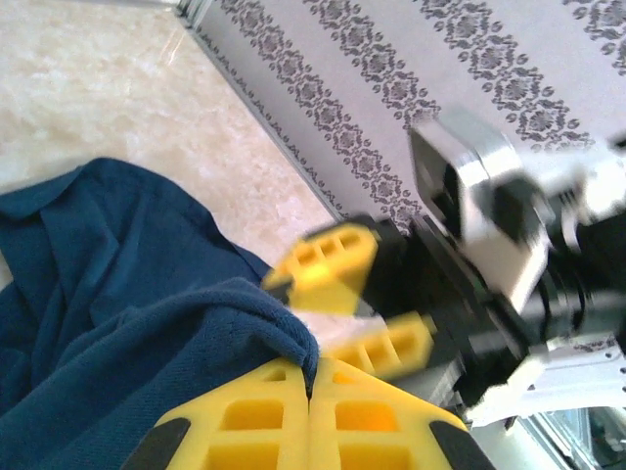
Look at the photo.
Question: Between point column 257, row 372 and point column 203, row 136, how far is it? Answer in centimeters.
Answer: It comes to 57 centimeters.

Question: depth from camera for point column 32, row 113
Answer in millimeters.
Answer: It's 437 millimeters away.

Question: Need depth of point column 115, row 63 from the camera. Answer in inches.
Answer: It's 22 inches away.

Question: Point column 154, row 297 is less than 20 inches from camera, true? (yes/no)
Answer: Yes.

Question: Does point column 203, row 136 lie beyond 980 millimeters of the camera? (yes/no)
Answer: No.

